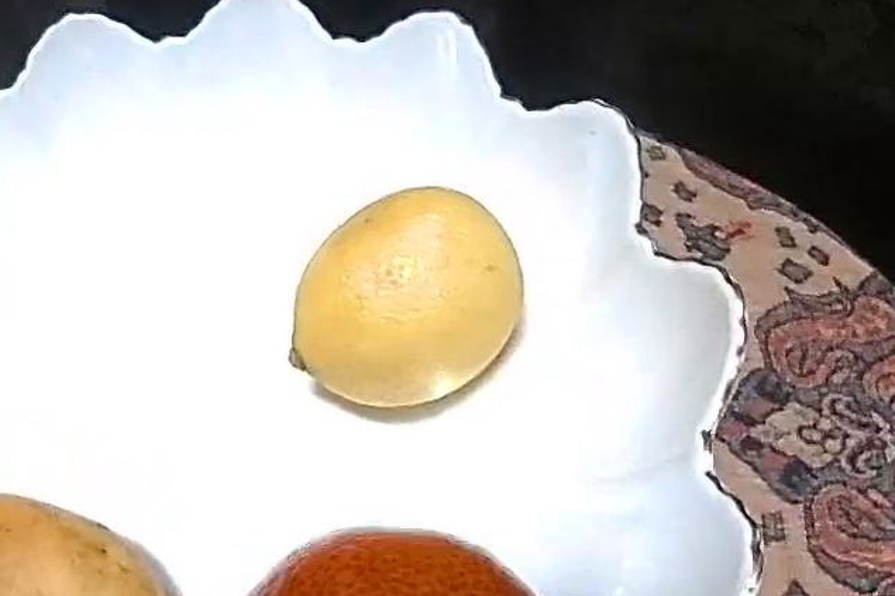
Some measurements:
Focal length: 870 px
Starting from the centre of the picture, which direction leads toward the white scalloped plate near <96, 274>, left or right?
left
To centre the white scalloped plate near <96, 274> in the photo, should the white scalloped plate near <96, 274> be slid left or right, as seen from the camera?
right
